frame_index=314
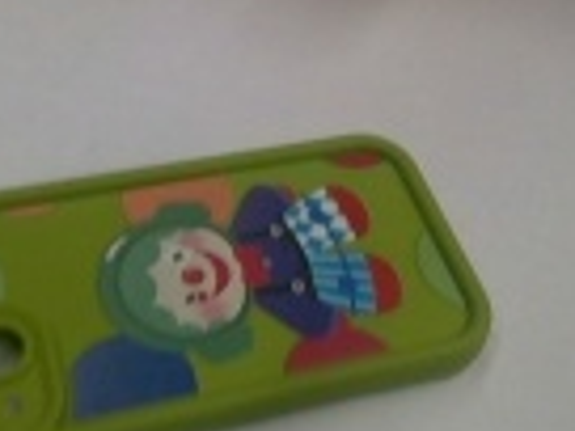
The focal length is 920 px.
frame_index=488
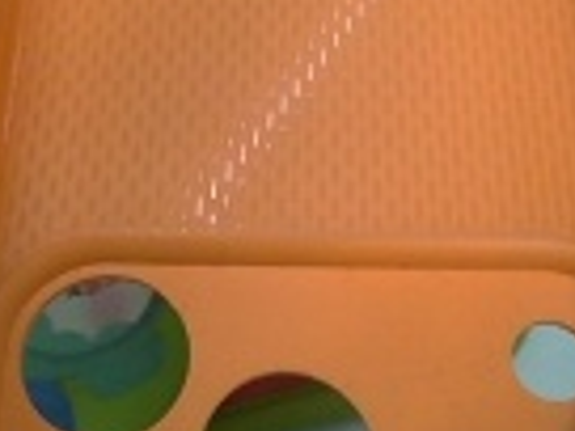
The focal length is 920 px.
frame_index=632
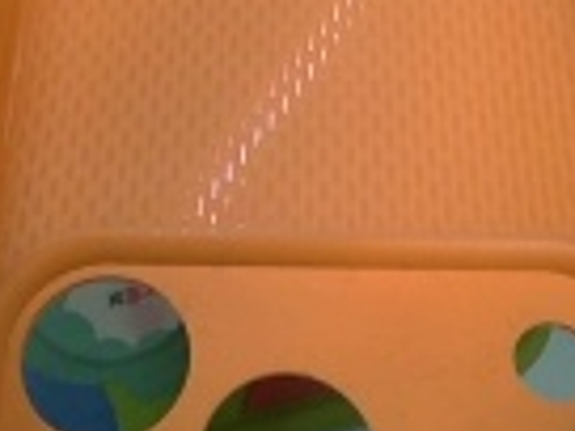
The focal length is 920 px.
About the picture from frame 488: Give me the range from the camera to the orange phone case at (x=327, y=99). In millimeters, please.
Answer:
That's 89 mm.
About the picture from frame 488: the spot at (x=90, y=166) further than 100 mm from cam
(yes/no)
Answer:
No
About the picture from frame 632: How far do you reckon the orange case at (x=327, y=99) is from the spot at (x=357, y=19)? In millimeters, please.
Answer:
I'd say 10 mm.
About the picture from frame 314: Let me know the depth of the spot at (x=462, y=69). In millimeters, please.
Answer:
The spot at (x=462, y=69) sits about 315 mm away.
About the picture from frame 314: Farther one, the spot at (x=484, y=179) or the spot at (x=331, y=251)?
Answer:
That would be the spot at (x=484, y=179).
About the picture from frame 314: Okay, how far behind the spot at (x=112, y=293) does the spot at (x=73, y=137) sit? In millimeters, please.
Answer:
Looks like 44 mm.
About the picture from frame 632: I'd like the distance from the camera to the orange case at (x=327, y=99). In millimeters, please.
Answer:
Around 88 mm.
